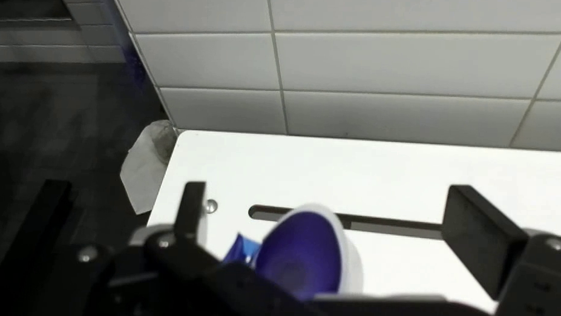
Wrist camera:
[INFO] the spot at pixel <473, 226> distance from lens: 15 centimeters.
[INFO] closer to viewer the spot at pixel <308, 27> vs the spot at pixel <79, 198>: The spot at pixel <308, 27>.
[INFO] shallower of the spot at pixel <88, 110> and the spot at pixel <19, 223>: The spot at pixel <19, 223>.
[INFO] the spot at pixel <393, 246> camera depth: 37 centimeters.
[INFO] the spot at pixel <260, 107> distance from lens: 48 centimeters.
